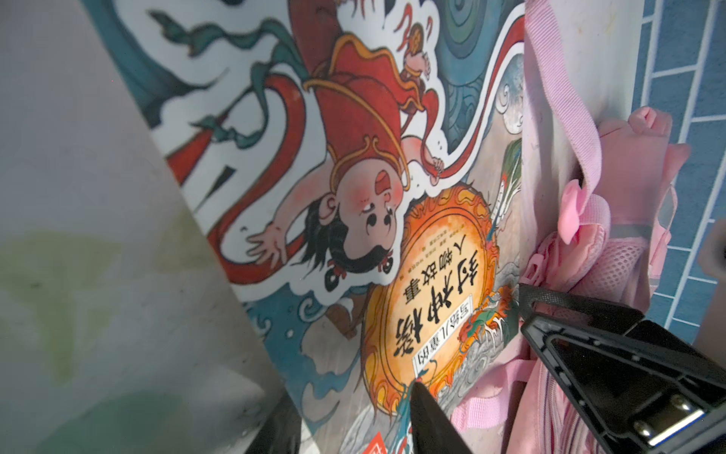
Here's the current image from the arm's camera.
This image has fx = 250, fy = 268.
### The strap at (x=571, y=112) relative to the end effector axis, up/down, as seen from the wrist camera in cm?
up: 8.7cm

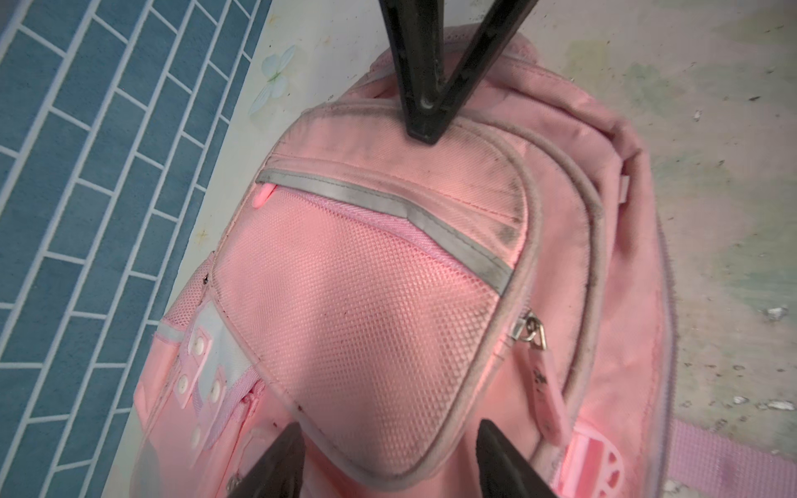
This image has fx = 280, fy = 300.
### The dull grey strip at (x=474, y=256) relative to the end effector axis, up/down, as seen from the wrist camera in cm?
up: 4.4cm

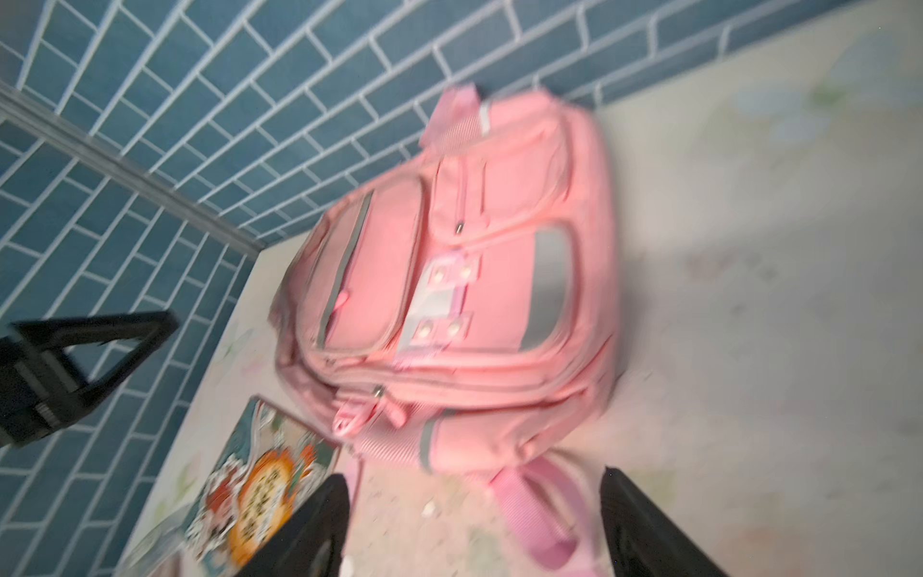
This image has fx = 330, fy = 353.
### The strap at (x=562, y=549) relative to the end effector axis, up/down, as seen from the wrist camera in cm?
down: 14.3cm

